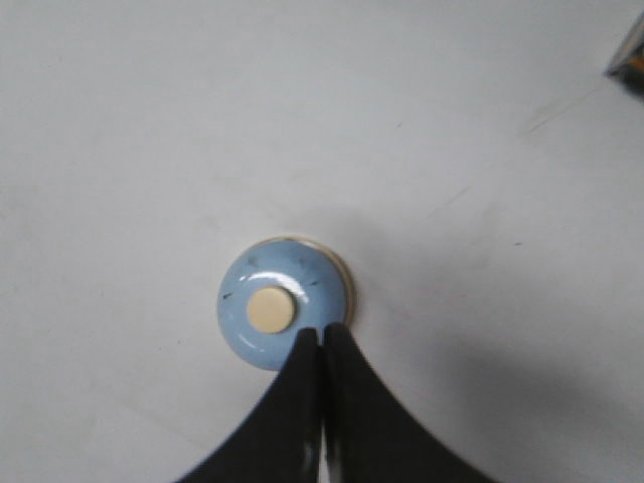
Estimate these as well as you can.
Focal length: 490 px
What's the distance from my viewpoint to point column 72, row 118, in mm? Around 258 millimetres.
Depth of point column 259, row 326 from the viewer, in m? Somewhere near 0.203 metres.
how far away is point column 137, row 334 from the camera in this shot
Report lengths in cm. I'd estimate 25.2 centimetres.
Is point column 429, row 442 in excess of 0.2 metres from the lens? no
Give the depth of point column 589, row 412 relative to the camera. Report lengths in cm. Maybe 23.3 centimetres.
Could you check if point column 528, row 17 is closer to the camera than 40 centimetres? yes
